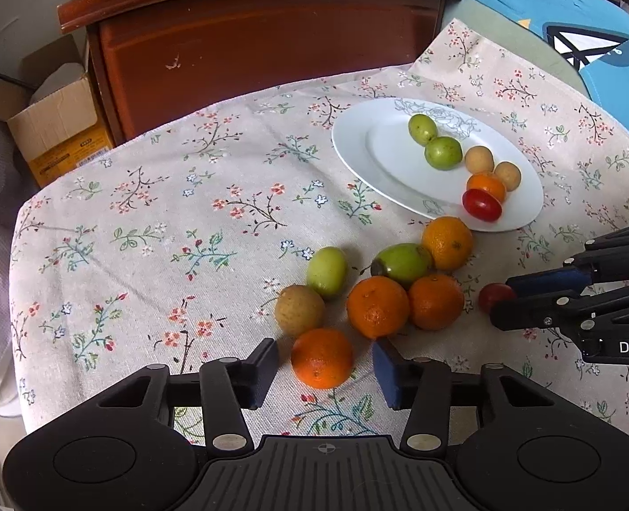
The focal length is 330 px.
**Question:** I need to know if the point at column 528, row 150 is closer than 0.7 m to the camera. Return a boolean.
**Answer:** True

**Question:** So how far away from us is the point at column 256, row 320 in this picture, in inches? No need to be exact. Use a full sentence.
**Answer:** Relative to the camera, the point at column 256, row 320 sits at a depth of 7 in.

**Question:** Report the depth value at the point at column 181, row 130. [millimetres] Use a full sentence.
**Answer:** Relative to the camera, the point at column 181, row 130 sits at a depth of 289 mm.

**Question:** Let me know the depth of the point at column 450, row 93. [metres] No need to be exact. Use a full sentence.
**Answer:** Seen from the camera, the point at column 450, row 93 lies at a depth of 0.39 m.

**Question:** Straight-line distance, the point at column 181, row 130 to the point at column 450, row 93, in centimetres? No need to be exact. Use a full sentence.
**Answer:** The Euclidean distance from the point at column 181, row 130 to the point at column 450, row 93 measures 34 cm.

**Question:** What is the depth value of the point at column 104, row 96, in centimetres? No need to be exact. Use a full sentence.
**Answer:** The depth of the point at column 104, row 96 is 24 cm.

